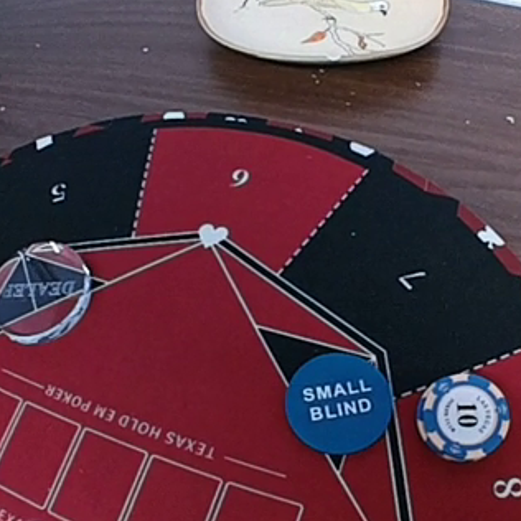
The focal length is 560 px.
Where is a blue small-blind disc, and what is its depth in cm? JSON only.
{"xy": [338, 398], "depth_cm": 24.8}
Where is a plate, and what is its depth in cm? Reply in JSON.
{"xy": [266, 7], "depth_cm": 41.9}
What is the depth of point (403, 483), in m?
0.227
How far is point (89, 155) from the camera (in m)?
0.347
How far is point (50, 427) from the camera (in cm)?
24.9
